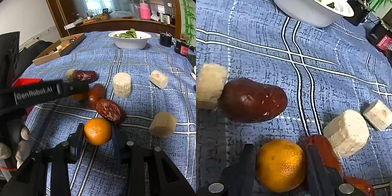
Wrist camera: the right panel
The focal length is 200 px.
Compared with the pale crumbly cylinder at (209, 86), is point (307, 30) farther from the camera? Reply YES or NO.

YES

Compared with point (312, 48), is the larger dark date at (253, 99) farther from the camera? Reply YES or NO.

NO

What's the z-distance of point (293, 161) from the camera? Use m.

0.108

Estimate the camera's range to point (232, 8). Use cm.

20.3

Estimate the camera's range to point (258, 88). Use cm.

13.4

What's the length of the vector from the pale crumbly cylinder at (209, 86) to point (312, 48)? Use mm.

173

